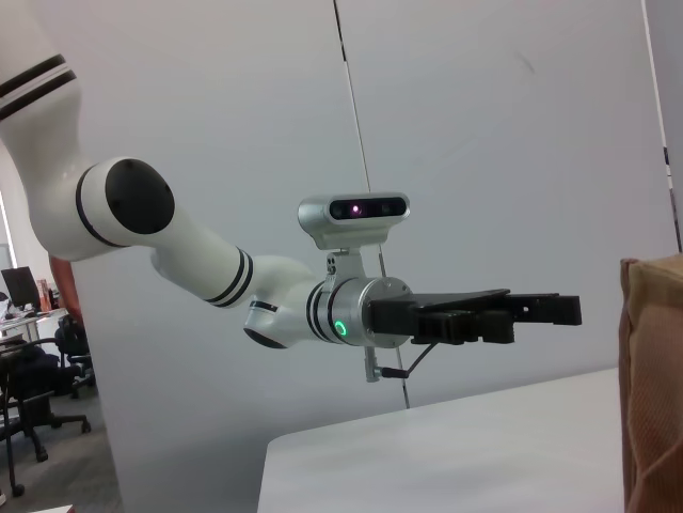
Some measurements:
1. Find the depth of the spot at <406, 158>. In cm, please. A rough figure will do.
about 86 cm
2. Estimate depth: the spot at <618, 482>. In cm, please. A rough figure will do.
about 55 cm
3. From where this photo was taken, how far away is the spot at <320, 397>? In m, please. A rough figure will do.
about 0.88 m
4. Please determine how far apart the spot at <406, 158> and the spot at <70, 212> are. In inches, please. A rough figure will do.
about 18 in
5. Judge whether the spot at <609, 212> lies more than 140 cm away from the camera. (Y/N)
N
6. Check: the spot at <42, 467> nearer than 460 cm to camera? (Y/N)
Y
